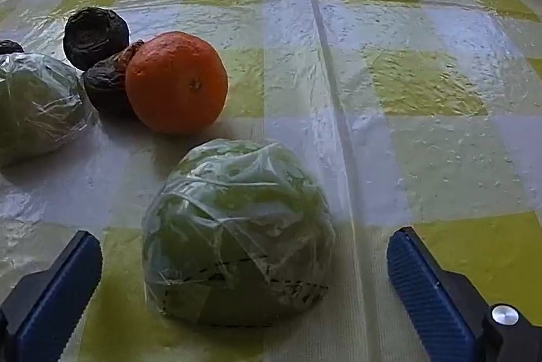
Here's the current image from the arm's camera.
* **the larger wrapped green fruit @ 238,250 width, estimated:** 5.7 centimeters
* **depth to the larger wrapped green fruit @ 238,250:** 9.4 centimeters
